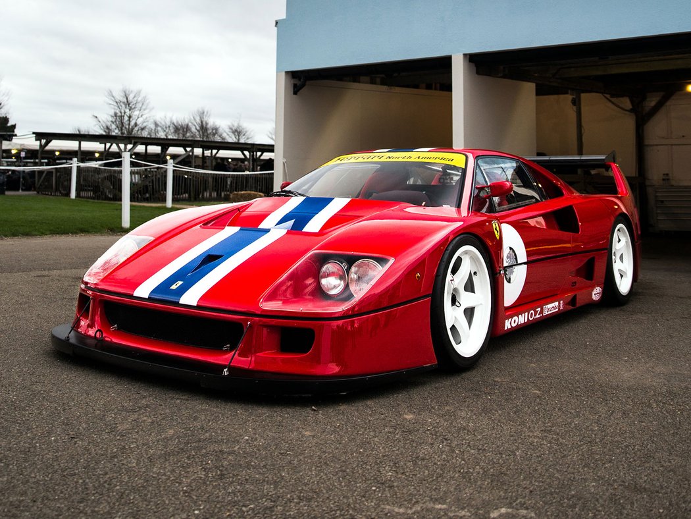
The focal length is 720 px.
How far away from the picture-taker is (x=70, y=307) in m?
4.55

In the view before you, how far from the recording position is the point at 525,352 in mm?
3752

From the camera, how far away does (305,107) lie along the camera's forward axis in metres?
11.9

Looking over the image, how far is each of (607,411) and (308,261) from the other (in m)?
1.29

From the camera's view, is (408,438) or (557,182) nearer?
(408,438)

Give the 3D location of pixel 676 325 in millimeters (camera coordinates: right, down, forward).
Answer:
(2058, 412, 4500)

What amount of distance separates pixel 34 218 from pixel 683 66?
9.90 m

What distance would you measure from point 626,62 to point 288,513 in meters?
10.2

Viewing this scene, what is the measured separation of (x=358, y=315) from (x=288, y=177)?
9137mm

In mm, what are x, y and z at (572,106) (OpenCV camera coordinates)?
(4406, -2965, 14016)

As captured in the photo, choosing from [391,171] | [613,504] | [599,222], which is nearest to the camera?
[613,504]

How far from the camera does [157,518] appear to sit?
1785 mm

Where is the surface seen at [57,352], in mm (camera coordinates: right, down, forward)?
(-1354, 435, 3402)

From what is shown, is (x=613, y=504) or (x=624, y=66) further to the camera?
(x=624, y=66)

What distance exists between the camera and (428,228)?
3.19 m

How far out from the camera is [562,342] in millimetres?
4020

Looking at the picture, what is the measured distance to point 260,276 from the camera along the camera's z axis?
9.54 ft

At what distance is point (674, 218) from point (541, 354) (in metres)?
10.1

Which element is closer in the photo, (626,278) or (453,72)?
(626,278)

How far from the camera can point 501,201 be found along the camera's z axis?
402 cm

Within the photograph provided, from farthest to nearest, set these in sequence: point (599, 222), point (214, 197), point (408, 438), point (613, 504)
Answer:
point (214, 197) > point (599, 222) > point (408, 438) > point (613, 504)

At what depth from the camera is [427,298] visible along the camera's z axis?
9.93 feet

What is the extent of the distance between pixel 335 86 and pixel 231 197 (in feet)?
15.2
